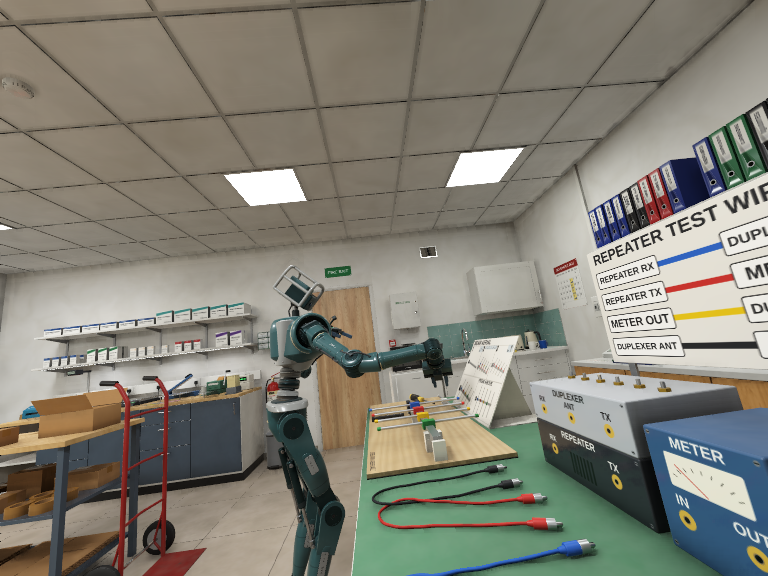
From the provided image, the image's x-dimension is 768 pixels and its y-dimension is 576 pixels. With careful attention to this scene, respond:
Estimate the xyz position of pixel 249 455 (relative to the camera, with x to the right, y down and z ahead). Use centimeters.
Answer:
(-144.8, 180.3, 333.4)

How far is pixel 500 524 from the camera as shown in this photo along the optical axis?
45.5 cm

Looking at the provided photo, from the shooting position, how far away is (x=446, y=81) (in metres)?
1.920

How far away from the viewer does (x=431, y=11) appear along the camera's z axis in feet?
4.933

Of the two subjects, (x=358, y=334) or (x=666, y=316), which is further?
(x=358, y=334)

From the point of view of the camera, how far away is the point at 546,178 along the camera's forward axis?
3.323m

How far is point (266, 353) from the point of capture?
4006 millimetres

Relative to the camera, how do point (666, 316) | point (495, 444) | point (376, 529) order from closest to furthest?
point (376, 529) → point (666, 316) → point (495, 444)

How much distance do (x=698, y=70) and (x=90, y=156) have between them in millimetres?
4065

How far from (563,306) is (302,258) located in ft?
10.888

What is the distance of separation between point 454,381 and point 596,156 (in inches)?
102.28

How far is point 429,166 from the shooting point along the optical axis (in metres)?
2.822

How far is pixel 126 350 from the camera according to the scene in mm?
3816

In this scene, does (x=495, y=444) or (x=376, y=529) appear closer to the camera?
(x=376, y=529)

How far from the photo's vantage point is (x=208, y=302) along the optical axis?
13.482 feet

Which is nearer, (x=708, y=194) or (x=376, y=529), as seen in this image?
(x=376, y=529)

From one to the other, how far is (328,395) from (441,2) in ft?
12.498

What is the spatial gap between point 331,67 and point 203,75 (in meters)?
0.694

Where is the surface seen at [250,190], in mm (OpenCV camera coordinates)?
(-1220, -891, 2830)

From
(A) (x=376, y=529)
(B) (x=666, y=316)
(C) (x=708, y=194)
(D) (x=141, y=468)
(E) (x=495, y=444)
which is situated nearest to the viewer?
(A) (x=376, y=529)

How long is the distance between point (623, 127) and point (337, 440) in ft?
14.055

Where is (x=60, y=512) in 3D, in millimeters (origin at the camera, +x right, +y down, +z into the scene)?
(-1704, 1183, 1631)

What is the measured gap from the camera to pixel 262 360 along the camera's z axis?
13.082 feet
